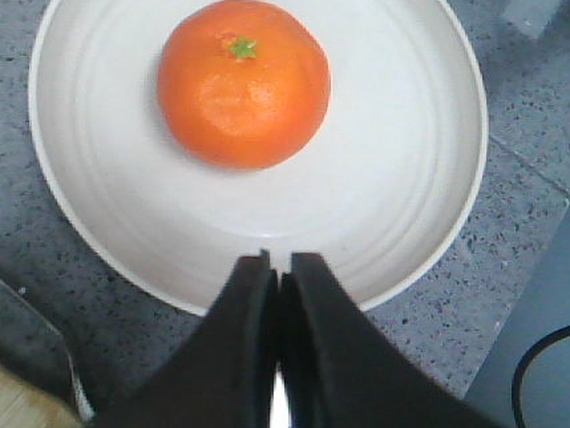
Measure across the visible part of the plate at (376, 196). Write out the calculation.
Physical size ≈ 19.8 cm
Edge pixels: (29, 108), (483, 97)
Apparent size = sqrt((483 - 29)^2 + (108 - 97)^2) = 454 px
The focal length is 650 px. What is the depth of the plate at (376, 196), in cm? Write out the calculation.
Depth = focal length * physical size / apparent size = 650 * 19.8 / 454 = 28.3 cm
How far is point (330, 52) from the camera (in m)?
0.327
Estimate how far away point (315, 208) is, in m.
0.296
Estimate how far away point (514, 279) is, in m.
0.304
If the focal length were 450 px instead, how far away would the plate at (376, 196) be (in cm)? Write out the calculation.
Depth = focal length * physical size / apparent size = 450 * 19.8 / 454 = 19.6 cm
